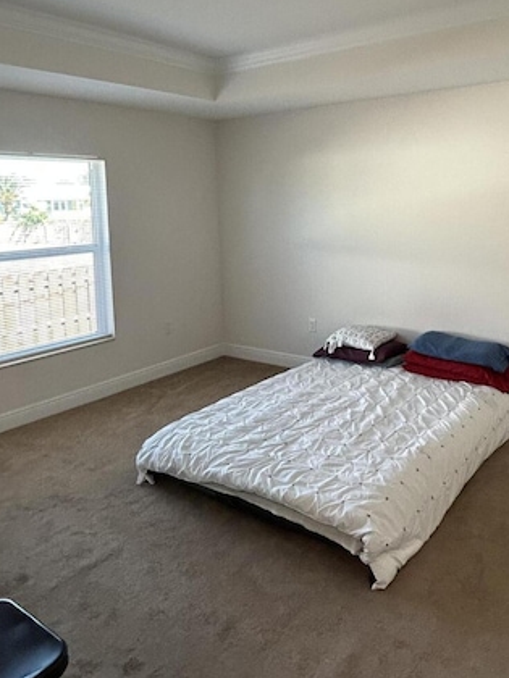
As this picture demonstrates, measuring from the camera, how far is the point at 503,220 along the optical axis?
3583 mm

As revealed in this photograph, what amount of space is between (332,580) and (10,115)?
133 inches

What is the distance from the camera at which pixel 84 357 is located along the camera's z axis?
14.6 feet

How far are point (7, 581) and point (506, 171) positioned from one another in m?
3.54

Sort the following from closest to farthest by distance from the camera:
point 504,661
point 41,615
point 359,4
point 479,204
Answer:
point 504,661 < point 41,615 < point 359,4 < point 479,204

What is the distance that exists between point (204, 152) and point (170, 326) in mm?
1618

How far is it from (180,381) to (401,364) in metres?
1.90

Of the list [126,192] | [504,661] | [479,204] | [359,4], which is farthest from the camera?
[126,192]

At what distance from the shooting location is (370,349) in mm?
4067

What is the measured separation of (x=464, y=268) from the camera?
12.6 feet

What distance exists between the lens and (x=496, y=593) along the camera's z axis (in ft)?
7.32

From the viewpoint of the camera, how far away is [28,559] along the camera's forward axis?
2.70 meters

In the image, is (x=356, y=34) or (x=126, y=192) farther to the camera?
(x=126, y=192)

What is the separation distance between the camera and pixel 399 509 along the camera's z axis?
2438 millimetres

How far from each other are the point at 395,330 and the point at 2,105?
125 inches

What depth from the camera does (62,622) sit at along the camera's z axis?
7.63ft

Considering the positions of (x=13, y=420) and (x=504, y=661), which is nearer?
(x=504, y=661)

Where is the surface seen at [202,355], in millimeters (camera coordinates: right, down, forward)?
(-458, 107, 5396)

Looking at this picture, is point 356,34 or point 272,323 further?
point 272,323

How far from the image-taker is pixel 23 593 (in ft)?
8.21

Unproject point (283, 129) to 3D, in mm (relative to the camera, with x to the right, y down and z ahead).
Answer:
(258, -1821, 4566)

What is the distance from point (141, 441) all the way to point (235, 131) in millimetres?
2816

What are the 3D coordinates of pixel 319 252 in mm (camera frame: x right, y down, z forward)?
(565, -767, 4651)
